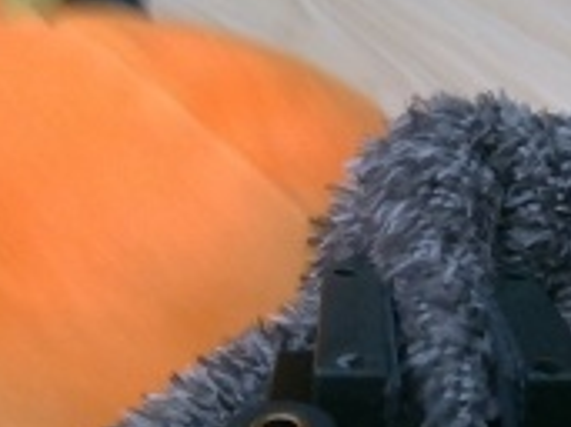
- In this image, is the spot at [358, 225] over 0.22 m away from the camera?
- no
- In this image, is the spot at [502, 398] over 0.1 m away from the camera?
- no
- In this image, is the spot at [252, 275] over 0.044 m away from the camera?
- yes
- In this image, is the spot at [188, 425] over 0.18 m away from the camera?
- no
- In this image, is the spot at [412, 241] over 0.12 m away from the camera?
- no
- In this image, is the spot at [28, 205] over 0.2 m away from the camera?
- no
